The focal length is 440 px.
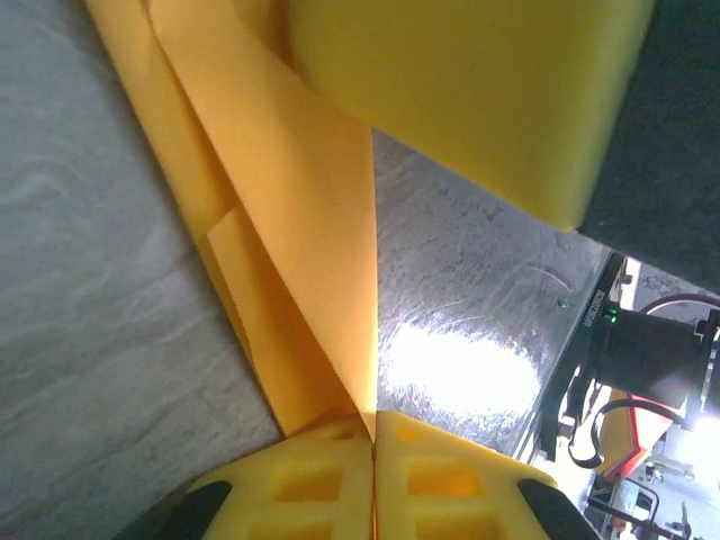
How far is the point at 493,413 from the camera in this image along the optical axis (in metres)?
0.19

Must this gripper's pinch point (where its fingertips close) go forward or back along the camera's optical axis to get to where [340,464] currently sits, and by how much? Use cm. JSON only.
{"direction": "back", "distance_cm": 2.3}

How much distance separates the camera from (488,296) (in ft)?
0.51

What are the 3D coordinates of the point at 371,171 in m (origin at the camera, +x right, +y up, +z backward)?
(0.001, 0.018, -0.081)

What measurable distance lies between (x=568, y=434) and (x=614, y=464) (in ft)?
1.70

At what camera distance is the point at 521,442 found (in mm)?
249

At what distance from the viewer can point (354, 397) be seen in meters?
0.09

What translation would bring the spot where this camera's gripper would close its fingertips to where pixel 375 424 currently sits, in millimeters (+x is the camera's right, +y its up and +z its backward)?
(0, 6, 11)

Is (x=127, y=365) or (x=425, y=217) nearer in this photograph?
(x=127, y=365)

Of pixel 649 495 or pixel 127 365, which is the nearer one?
pixel 127 365

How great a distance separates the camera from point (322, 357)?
0.08 m

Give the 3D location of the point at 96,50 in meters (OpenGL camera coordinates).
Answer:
(-0.028, 0.023, -0.046)

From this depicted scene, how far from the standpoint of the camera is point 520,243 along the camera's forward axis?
0.17 meters

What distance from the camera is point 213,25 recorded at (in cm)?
5.1

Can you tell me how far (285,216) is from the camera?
65 mm

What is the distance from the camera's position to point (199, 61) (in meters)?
0.05

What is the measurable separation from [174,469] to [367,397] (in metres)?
0.04

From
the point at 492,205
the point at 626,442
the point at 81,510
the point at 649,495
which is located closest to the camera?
the point at 81,510

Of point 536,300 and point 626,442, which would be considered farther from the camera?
point 626,442

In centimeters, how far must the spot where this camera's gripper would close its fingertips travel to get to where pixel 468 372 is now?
7.2

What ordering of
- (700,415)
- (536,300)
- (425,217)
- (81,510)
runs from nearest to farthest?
(81,510) → (425,217) → (536,300) → (700,415)

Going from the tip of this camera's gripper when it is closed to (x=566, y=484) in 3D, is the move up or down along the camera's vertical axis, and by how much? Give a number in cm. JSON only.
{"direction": "down", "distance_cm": 16.7}

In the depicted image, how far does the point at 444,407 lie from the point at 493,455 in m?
0.08

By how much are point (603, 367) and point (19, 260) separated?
0.36 m

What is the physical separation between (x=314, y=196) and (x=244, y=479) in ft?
0.14

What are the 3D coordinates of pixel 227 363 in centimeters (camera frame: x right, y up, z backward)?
(-2.1, -1.5, -6.9)

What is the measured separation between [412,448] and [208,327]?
0.04m
